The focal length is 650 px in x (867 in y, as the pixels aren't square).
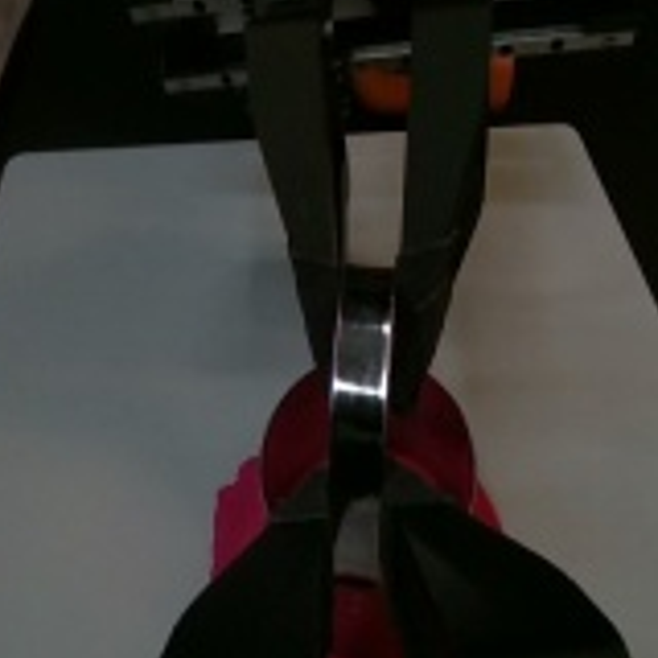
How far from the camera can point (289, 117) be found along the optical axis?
0.548ft

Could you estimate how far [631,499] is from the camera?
20.4 cm

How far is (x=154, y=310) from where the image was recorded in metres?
0.24

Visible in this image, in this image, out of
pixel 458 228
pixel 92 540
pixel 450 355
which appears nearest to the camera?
pixel 458 228

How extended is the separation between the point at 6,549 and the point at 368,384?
0.13 m

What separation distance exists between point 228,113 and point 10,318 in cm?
12.8

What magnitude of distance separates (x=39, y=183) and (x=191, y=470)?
5.50 inches

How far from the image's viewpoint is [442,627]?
82 mm

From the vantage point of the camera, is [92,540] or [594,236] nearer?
[92,540]

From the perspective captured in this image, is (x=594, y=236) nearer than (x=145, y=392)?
No

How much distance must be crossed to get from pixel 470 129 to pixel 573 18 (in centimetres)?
3.7

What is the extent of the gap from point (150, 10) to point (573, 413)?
0.540ft

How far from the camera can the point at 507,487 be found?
205mm

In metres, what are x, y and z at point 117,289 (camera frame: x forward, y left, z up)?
(0.250, 0.081, 0.011)

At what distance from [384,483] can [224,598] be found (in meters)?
0.05

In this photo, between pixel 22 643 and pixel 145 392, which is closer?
pixel 22 643

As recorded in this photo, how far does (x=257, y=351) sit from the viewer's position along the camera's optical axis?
0.23 m

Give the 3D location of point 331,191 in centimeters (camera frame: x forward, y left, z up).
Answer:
(16.4, -0.1, 2.5)

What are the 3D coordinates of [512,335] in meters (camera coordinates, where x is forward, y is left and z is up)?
(0.241, -0.069, -0.002)

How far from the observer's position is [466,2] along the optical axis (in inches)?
6.27

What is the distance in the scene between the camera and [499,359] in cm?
23.5

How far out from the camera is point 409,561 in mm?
99

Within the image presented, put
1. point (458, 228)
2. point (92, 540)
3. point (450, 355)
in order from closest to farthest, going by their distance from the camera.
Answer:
point (458, 228) → point (92, 540) → point (450, 355)
